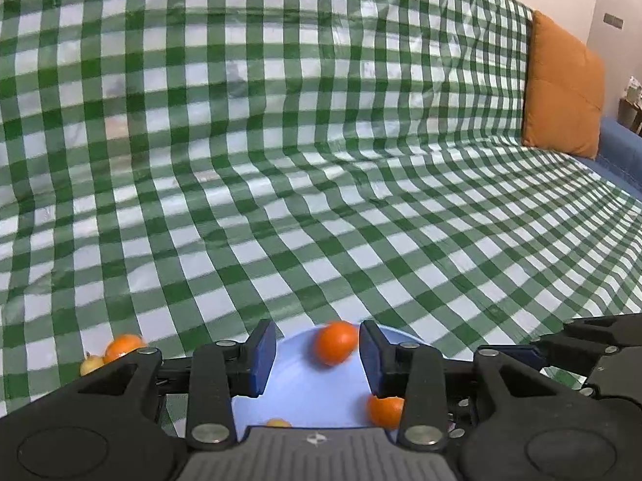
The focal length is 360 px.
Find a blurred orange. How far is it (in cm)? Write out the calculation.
Location: (336, 343)
Opposite edges: (335, 321), (335, 365)
Size in the image = 365 - 321 = 44 px
Real size ~ 3.7 cm
Distance from the camera = focal length * real size / size in the image = 360 * 3.7 / 44 = 30.3 cm
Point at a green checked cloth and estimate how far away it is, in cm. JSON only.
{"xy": [280, 134], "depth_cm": 57.8}
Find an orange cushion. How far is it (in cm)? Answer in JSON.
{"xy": [565, 86], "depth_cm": 87.2}
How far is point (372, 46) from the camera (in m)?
0.584
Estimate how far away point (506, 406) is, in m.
0.063
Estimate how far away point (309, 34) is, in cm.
52.1
